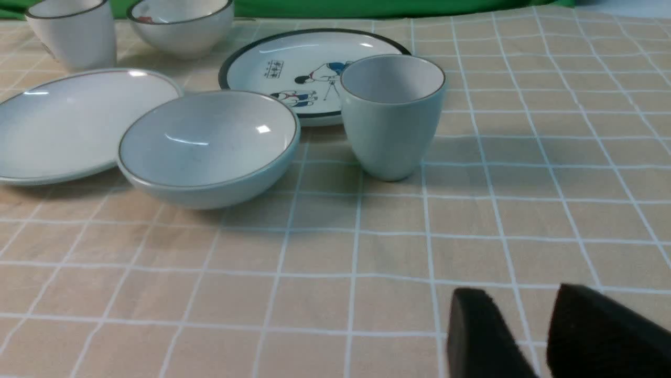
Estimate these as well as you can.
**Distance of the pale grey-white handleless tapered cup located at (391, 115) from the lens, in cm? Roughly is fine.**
I'd estimate 31cm.

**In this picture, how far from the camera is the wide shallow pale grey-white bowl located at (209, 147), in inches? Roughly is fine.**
Close to 16in.

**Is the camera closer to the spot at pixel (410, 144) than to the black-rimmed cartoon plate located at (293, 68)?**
yes

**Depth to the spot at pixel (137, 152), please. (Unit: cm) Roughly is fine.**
The spot at pixel (137, 152) sits about 35cm away.

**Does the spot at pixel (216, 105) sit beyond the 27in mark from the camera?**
no

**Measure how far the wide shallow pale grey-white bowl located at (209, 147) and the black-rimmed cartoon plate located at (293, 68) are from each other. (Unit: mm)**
About 156mm, straight-line.

